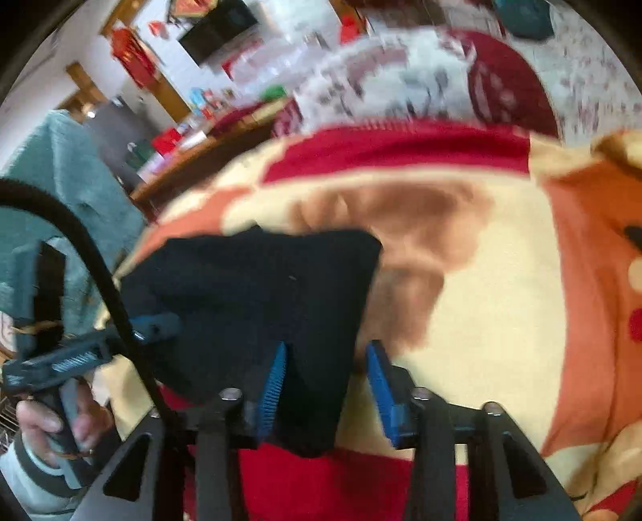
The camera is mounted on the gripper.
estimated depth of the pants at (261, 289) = 129 millimeters
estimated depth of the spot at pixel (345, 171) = 243 millimeters
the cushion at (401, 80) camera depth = 264 millimeters
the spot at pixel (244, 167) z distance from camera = 318 millimeters
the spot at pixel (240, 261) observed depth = 141 millimeters
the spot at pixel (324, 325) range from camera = 107 millimeters
